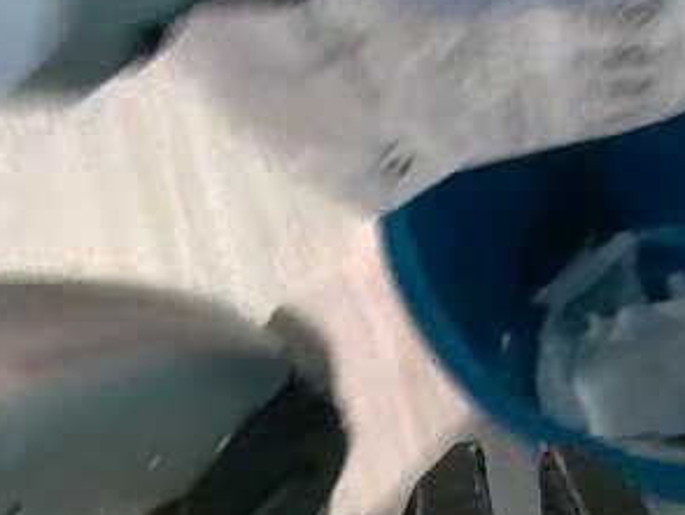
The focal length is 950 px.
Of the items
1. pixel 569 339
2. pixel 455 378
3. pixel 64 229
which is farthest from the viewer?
pixel 64 229

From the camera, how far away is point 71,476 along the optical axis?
25.0 cm

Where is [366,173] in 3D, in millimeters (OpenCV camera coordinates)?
(8, -26, 305)

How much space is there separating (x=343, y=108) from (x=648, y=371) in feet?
1.314

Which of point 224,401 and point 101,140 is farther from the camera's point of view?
point 101,140

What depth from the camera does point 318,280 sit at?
74.0cm

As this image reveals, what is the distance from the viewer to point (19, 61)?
0.458ft

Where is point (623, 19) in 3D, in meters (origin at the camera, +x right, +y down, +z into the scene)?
(0.072, -0.061, 0.243)

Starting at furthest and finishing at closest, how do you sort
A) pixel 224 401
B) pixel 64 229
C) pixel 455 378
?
pixel 64 229
pixel 455 378
pixel 224 401

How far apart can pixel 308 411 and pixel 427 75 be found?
0.441 ft

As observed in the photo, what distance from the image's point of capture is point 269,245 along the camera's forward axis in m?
0.765

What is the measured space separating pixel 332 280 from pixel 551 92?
478mm

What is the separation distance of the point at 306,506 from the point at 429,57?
6.91 inches

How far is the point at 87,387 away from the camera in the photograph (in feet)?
0.833

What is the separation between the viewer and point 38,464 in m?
0.239

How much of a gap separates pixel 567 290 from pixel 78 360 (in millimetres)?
427

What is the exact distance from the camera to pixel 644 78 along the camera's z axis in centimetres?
26.1

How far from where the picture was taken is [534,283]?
0.618 meters

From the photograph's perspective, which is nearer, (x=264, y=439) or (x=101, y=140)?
(x=264, y=439)

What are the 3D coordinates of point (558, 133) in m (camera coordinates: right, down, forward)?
(0.065, -0.037, 0.286)

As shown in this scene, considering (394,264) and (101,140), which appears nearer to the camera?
(394,264)

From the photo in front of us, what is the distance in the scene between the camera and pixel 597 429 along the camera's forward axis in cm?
60.1

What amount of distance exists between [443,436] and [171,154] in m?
0.346
